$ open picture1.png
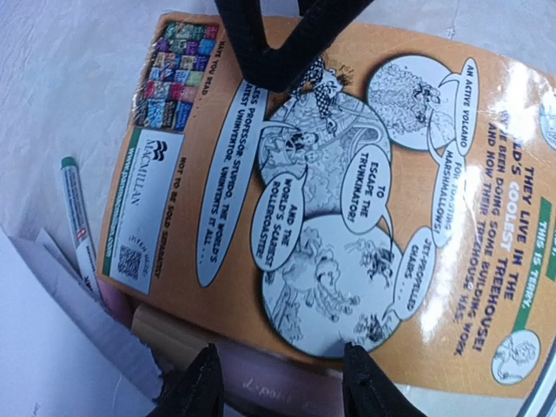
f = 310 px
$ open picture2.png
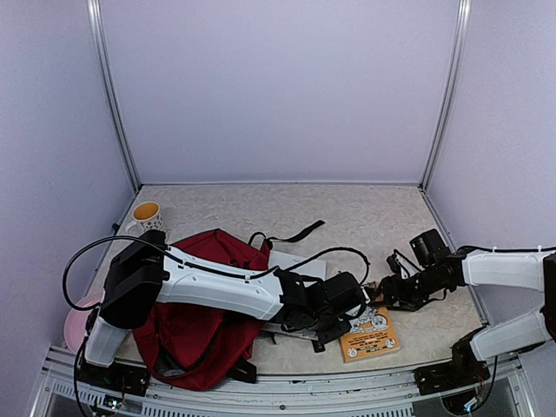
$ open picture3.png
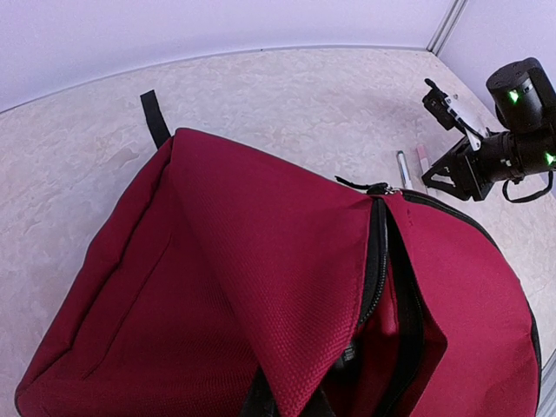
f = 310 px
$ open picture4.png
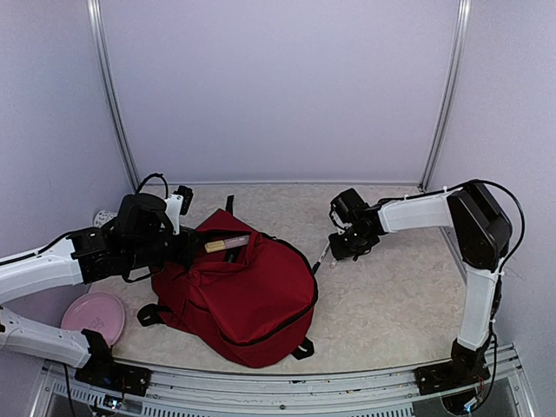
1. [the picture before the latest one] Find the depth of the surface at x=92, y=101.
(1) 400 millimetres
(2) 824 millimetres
(1)
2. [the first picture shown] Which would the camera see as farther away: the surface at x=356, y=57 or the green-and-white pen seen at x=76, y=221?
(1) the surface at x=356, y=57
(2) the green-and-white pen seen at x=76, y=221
(2)
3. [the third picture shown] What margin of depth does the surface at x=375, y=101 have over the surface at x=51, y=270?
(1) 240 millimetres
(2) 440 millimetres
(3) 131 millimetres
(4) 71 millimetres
(1)
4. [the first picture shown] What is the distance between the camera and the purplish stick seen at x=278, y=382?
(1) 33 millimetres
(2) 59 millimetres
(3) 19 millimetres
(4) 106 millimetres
(4)
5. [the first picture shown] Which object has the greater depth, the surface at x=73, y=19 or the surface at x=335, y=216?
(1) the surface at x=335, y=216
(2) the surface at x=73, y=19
(2)
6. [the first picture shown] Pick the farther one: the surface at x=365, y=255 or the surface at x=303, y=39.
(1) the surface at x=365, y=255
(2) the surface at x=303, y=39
(1)
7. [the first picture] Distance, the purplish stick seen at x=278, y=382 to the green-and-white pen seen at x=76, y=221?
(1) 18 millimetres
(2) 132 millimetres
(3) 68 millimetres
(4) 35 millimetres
(2)
